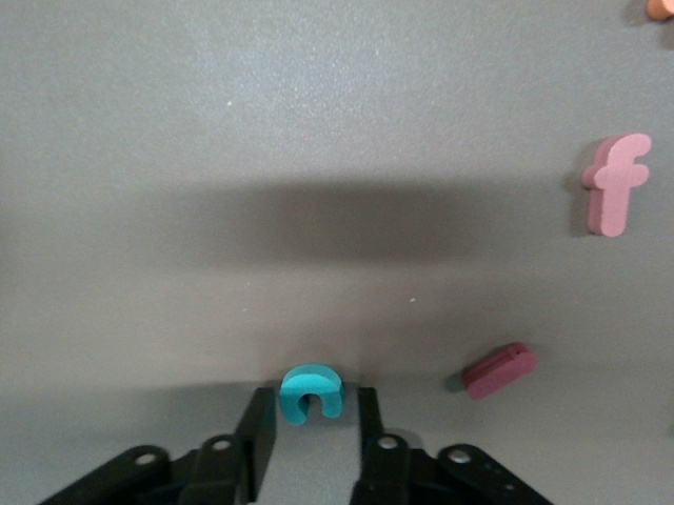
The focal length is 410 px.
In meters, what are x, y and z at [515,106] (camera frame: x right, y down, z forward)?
(0.057, -0.049, 0.132)

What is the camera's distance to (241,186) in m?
0.139

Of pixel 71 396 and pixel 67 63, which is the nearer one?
pixel 67 63

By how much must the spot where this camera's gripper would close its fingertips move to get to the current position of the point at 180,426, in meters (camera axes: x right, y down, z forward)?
(-0.055, 0.007, 0.000)

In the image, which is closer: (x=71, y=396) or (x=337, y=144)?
(x=337, y=144)

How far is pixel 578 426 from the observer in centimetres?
16.3

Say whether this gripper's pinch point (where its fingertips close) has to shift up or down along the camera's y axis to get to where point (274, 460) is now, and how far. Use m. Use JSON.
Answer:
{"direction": "down", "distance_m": 0.022}

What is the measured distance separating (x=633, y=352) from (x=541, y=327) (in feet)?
0.124

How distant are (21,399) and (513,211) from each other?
0.202 meters

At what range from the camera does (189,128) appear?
134mm

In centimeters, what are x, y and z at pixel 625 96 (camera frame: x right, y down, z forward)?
(9.2, -5.2, 13.1)

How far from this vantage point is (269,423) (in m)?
0.152

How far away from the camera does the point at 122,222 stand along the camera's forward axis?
5.63 inches

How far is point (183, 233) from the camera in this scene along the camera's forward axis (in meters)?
0.144

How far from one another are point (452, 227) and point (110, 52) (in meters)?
0.126

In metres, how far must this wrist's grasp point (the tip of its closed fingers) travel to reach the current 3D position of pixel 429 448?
0.050

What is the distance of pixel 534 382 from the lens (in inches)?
6.23

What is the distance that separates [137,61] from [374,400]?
0.457 feet

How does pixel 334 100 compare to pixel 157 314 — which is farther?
pixel 157 314

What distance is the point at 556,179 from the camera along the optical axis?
0.138 meters

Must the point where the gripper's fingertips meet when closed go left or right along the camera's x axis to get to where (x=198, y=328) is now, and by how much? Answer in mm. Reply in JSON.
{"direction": "left", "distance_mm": 43}

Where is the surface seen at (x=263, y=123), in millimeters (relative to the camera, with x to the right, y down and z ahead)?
(-25, -44, 134)

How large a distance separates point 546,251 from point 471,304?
0.105 feet

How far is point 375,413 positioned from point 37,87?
0.155 m

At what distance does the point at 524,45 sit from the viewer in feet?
0.417
